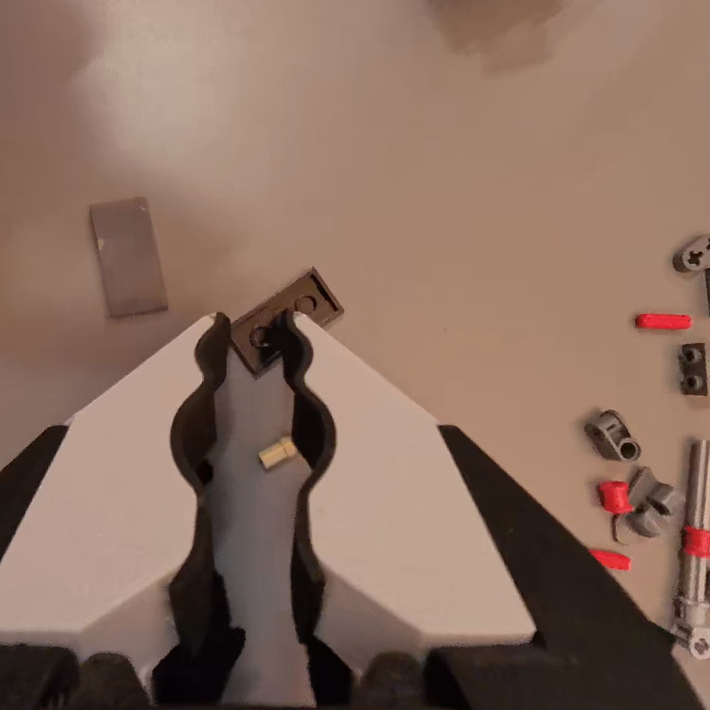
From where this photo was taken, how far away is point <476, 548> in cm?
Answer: Along the camera's viewing axis, point <476, 548> is 7.7 cm out.
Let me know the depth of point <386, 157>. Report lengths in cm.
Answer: The camera's distance to point <386, 157> comes out to 17.2 cm.
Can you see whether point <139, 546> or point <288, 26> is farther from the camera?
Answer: Seen from the camera, of point <139, 546> and point <288, 26> the further one is point <288, 26>.
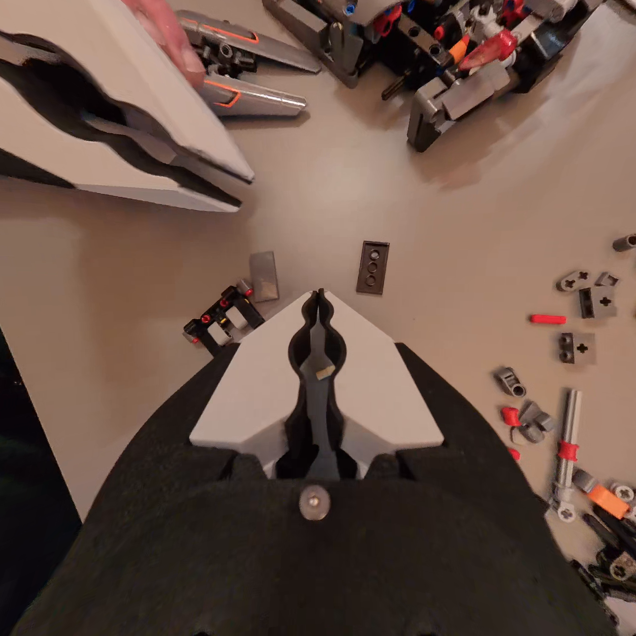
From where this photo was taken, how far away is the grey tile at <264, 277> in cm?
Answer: Along the camera's viewing axis, the grey tile at <264, 277> is 17.4 cm out.
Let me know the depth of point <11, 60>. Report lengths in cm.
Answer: The camera's distance to point <11, 60> comes out to 22.8 cm.
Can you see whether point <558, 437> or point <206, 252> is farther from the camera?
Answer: Seen from the camera, of point <558, 437> and point <206, 252> the further one is point <206, 252>.
